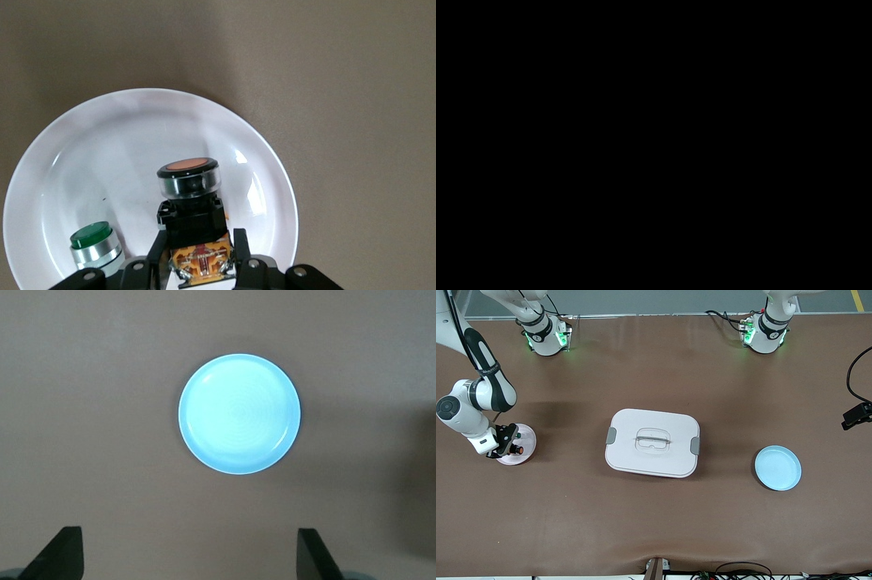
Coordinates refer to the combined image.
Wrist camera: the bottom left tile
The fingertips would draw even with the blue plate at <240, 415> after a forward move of 41.1 cm.
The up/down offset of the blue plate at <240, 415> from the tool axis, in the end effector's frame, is 2.0 cm up.
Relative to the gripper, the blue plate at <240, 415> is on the right.
